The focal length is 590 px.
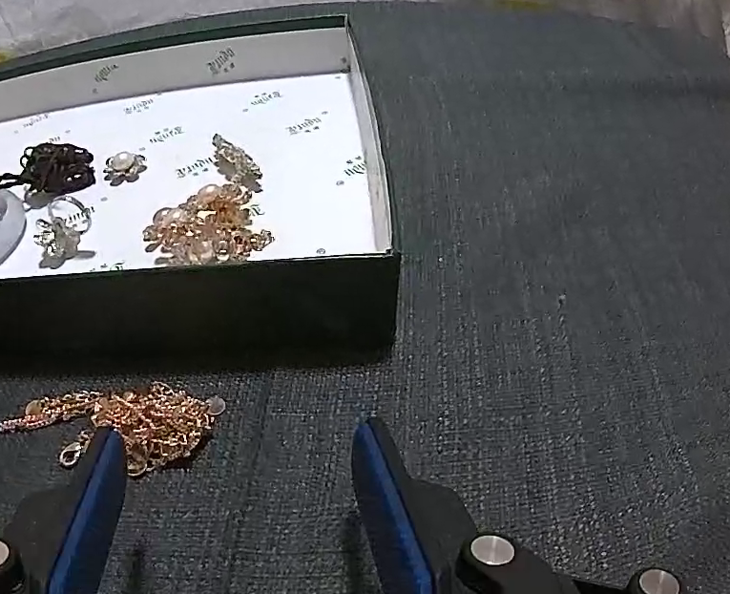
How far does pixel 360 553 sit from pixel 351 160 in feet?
0.556

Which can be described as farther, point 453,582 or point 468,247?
point 468,247

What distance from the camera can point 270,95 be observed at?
0.304 metres

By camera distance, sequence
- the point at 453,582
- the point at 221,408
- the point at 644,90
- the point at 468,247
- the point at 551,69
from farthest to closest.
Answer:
the point at 551,69, the point at 644,90, the point at 468,247, the point at 221,408, the point at 453,582

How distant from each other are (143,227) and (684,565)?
22.3 cm

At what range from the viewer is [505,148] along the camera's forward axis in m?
0.258

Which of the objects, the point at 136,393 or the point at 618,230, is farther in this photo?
the point at 618,230

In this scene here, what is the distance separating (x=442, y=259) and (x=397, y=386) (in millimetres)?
58

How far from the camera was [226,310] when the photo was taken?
165mm

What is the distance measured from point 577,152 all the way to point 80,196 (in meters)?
0.232

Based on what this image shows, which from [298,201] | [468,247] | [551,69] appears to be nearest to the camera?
[468,247]

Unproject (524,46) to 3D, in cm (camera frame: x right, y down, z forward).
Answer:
(11.8, -17.1, 37.3)

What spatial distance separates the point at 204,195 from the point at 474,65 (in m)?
0.206

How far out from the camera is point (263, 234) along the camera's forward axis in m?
0.214

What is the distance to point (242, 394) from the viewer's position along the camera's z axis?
6.53 inches

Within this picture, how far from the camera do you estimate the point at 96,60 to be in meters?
0.301

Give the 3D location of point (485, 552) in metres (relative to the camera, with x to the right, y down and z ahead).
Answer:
(0.019, 0.037, 0.079)

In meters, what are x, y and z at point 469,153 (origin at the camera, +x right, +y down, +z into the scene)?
(0.049, -0.064, 0.257)

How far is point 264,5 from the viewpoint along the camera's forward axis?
49.4 cm

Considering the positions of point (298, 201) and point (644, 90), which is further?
point (644, 90)

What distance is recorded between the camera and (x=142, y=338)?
172mm

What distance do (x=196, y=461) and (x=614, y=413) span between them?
4.71 inches

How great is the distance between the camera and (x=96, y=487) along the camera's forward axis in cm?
8.8
